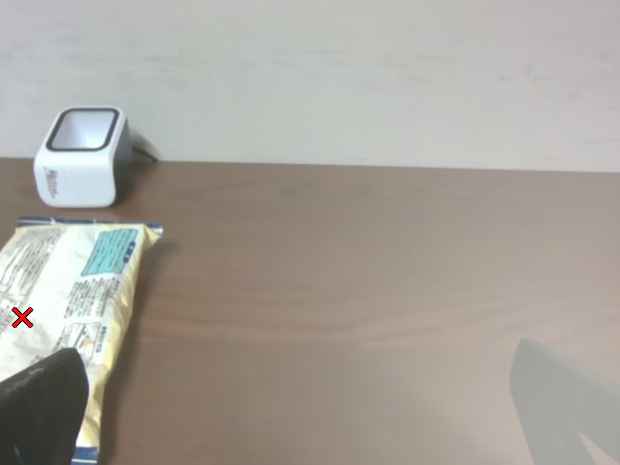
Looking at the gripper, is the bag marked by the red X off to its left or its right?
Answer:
left
